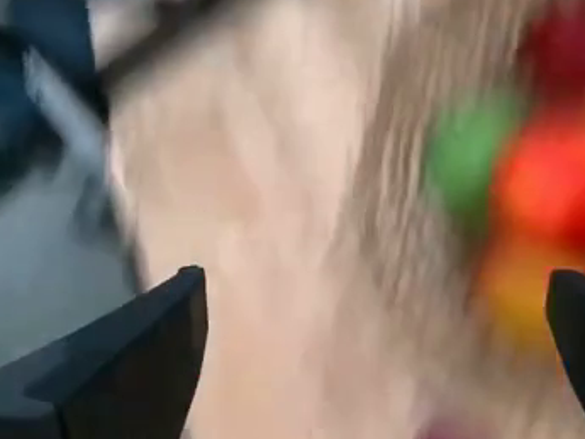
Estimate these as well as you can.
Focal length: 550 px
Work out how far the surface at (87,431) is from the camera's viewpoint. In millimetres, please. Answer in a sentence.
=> Seen from the camera, the surface at (87,431) lies at a depth of 66 millimetres.
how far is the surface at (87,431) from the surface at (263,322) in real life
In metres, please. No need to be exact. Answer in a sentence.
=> Taking depth into account, the surface at (263,322) and the surface at (87,431) are 0.45 metres apart.
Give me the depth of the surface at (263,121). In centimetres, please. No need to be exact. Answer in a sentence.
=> The depth of the surface at (263,121) is 59 centimetres.
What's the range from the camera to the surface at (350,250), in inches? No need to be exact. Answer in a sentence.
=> The surface at (350,250) has a depth from the camera of 19 inches.
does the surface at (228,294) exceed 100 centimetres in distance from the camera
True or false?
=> False
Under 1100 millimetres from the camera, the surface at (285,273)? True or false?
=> True
